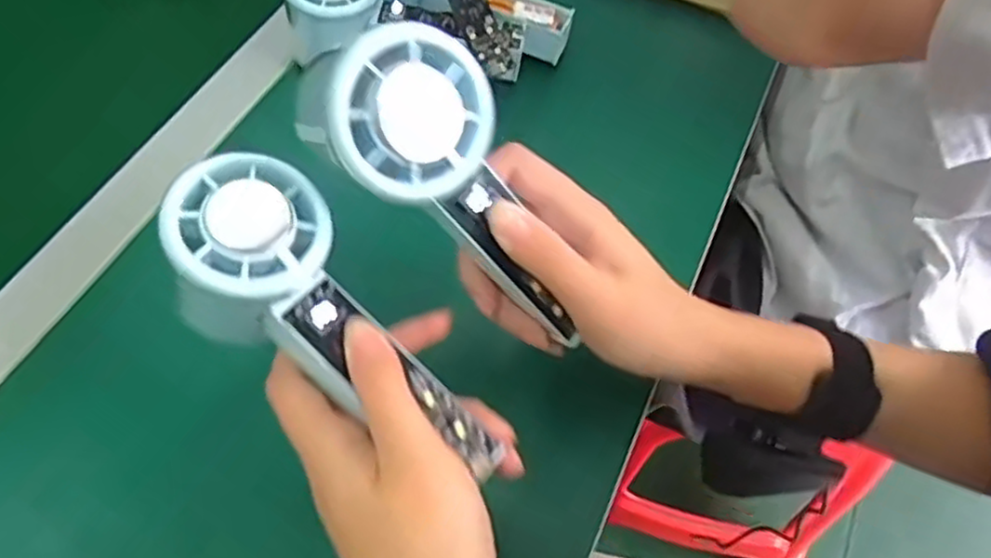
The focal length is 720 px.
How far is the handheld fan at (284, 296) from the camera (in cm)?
27.3
